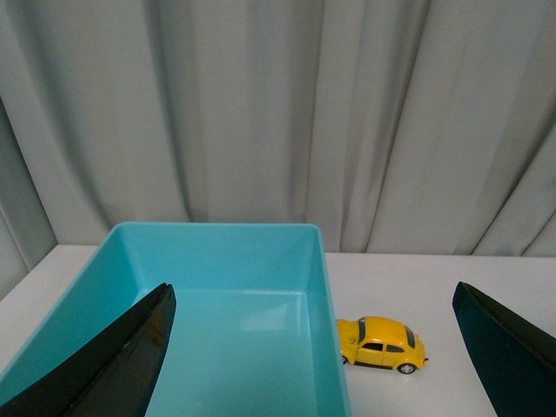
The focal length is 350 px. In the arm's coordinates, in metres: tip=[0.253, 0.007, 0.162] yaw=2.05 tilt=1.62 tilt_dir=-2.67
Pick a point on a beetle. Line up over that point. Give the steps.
Beetle: at (382, 345)
Spot straight below the gripper: below the picture
Gap right in the picture: about 0.102 m
Gap up in the picture: about 0.163 m
Picture right, in the arm's axes = (cos(yaw), sin(yaw)) = (cos(2.05), sin(2.05)) = (-0.461, 0.887)
Picture up, in the arm's axes = (-sin(yaw), cos(yaw)) = (-0.887, -0.461)
Move = gap right * picture right + gap up * picture up = 0.102 * (-0.461, 0.887) + 0.163 * (-0.887, -0.461) = (-0.192, 0.015) m
Target = tip + move = (0.253, 0.007) + (-0.192, 0.015) = (0.061, 0.022) m
Length of the move = sqrt((-0.192)^2 + 0.015^2) = 0.193 m
Lined up to begin with (within 0.02 m)? 0.193 >= 0.02, so no
